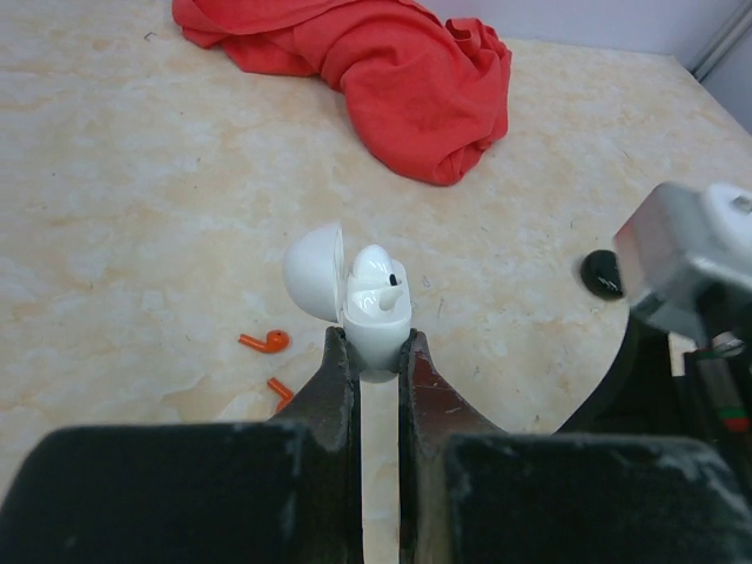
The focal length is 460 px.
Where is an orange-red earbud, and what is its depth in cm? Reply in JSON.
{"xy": [277, 340], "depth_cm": 30.3}
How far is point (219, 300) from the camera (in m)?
0.319
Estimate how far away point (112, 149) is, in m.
0.370
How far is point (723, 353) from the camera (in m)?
0.111
